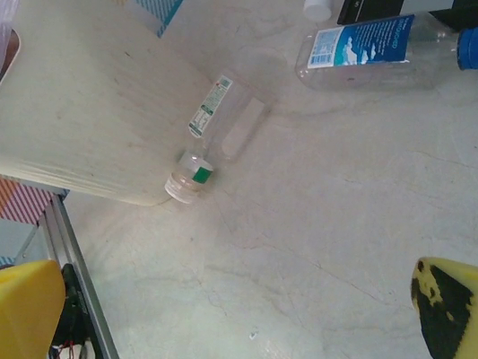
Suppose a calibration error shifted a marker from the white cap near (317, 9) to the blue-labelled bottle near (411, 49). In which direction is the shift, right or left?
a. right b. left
a. right
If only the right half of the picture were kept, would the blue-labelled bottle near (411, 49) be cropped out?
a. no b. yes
a. no
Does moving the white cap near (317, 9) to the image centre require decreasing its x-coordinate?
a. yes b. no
a. yes
